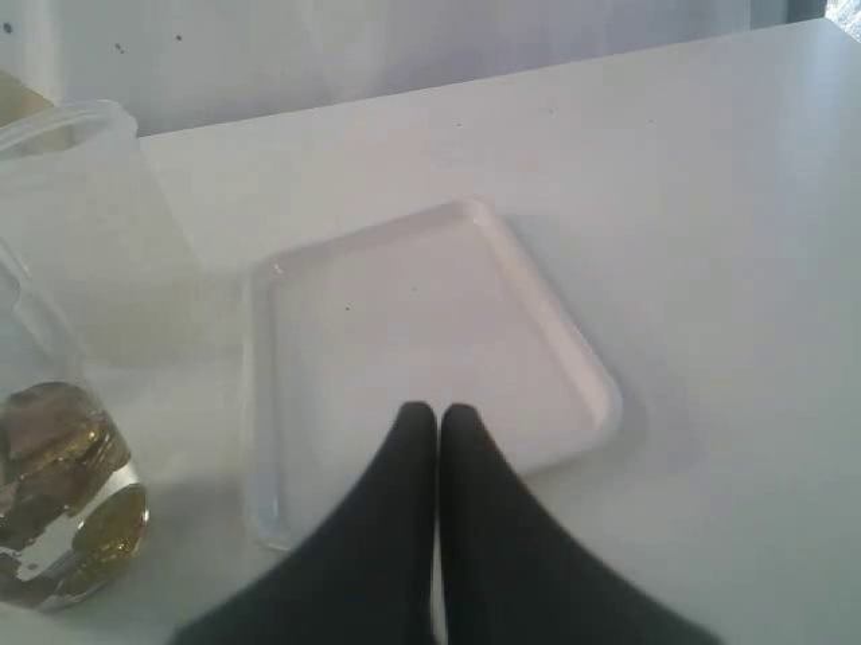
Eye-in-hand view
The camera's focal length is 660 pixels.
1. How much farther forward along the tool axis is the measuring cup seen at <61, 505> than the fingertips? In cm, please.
14.1 centimetres
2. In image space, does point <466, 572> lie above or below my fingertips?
Below
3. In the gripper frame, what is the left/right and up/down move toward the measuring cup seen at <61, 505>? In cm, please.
Left by 16.0 centimetres, then down by 11.5 centimetres
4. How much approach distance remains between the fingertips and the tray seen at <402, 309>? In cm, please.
29.6 centimetres
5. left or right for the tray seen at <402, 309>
Left
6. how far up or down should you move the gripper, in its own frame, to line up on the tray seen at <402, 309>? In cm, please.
Down by 8.5 centimetres
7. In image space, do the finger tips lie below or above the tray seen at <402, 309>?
Below
